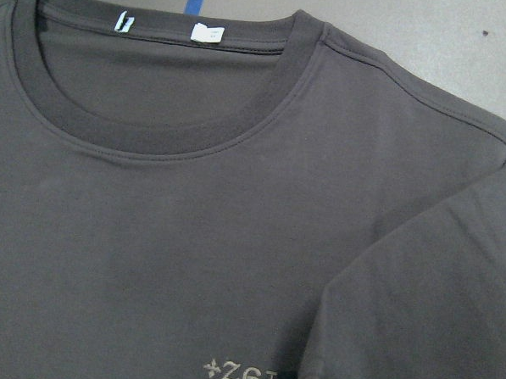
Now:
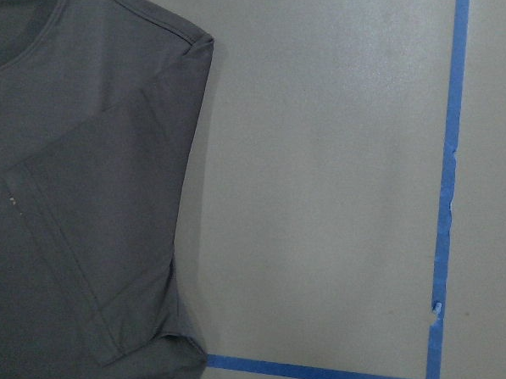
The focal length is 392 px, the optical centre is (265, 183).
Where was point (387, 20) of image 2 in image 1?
out of view
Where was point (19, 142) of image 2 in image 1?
[232, 267]
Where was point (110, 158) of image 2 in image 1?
[389, 312]
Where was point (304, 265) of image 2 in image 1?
out of view
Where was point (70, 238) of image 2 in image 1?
out of view
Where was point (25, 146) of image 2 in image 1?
[240, 274]
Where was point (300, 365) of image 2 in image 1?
out of view
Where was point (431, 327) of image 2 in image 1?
out of view
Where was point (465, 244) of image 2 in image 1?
out of view
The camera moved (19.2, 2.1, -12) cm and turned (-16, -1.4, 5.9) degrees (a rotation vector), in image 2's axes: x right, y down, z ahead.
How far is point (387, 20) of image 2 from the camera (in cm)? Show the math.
Match in image 1: out of view, so can't triangulate
Estimated depth ≈ 30.5 cm
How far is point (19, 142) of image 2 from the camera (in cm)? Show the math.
Match in image 1: (232, 267)
Lens distortion: small
With the camera's turn undone = (232, 267) rotated by (16, 1.4, -5.9) degrees = (245, 159)
Shift in x = 245 - 19 = 226 px
Pixels from centre = 245 - 265 = -20 px
Depth = (focal length * move right - pixels from centre * move ahead) / shift = (392 * 19.2 - (-20) * (-12)) / 226 = (7526.4 - 240) / 226 = 7286.4 / 226 = 32.2 cm
